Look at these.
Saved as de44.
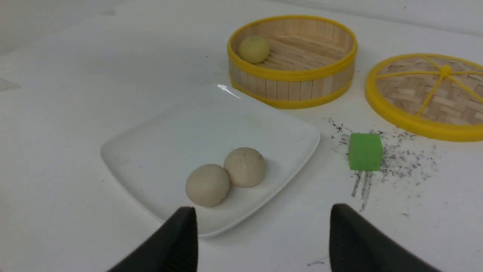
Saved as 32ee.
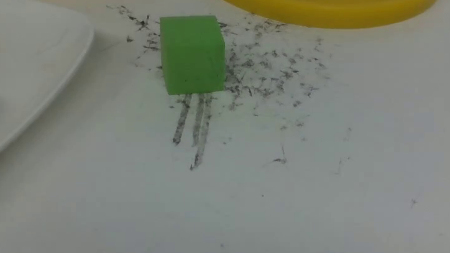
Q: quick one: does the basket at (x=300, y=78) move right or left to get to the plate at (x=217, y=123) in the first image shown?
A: left
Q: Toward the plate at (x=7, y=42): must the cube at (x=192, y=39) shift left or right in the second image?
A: left
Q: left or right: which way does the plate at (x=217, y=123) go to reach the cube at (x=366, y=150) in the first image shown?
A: right
